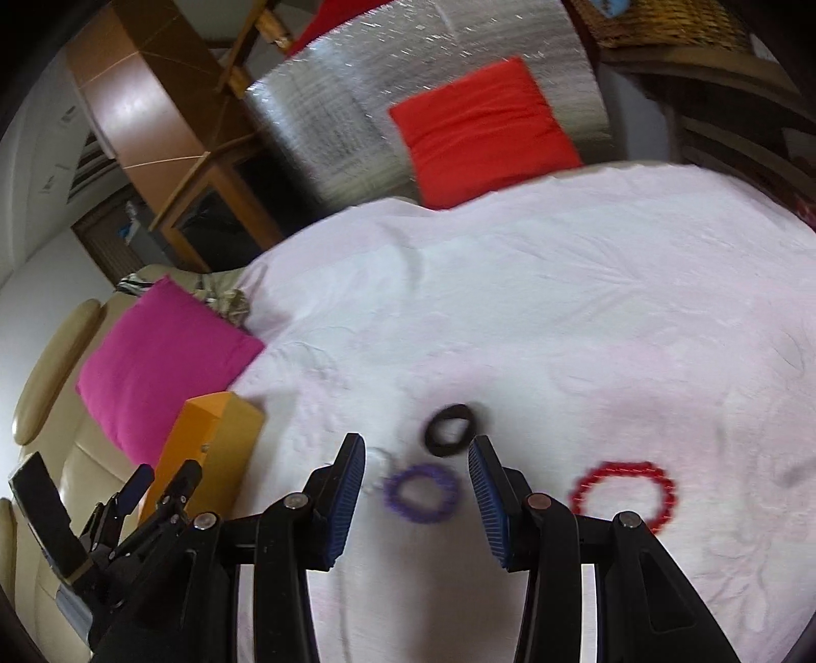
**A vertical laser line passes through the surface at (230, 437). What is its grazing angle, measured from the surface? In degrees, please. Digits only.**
0

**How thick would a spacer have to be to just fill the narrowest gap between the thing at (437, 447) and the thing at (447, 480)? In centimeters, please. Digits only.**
0.9

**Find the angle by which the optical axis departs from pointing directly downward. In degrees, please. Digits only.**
55

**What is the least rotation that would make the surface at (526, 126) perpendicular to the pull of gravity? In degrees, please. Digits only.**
50

